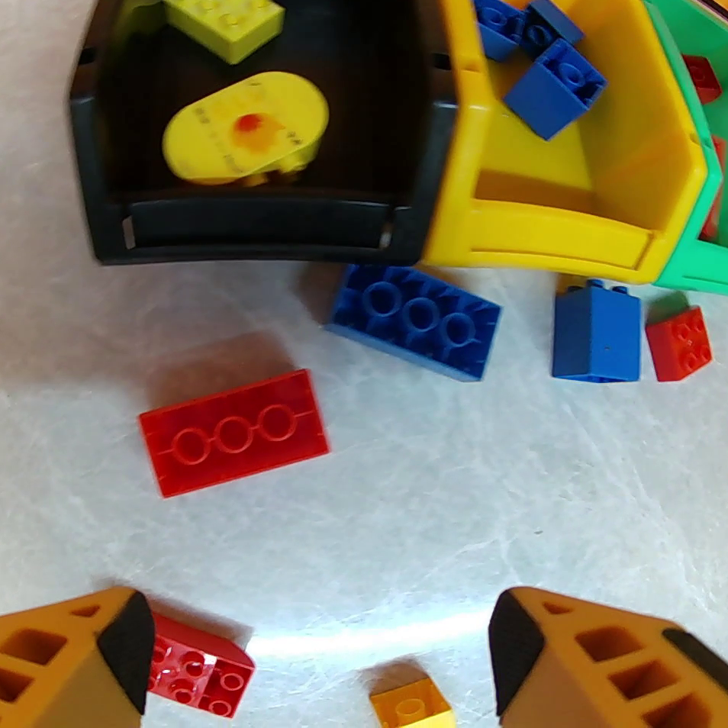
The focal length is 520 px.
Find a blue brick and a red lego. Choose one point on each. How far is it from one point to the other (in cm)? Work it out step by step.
Blue brick: pixel (401, 311), depth ~ 19.2 cm
Red lego: pixel (265, 425), depth ~ 18.3 cm
Offset in the image plane ~ 6.5 cm
Depth offset = 19.2 - 18.3 = 0.9 cm
Straight-line distance = sqrt(offset in the image plane**2 + depth offset**2) = sqrt(6.5**2 + 0.9**2) = 6.6 cm
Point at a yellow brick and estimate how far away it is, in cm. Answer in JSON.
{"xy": [214, 10], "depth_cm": 19.0}
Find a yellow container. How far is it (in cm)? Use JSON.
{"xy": [601, 200], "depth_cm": 22.0}
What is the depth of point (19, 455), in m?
0.191
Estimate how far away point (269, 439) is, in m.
0.181
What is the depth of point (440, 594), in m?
0.207
